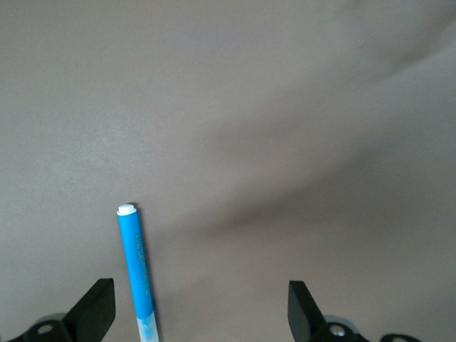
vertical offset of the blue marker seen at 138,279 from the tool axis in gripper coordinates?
1.2 inches down
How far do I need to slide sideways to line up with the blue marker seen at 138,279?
2.3 inches left
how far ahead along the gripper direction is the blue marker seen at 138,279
3.0 inches
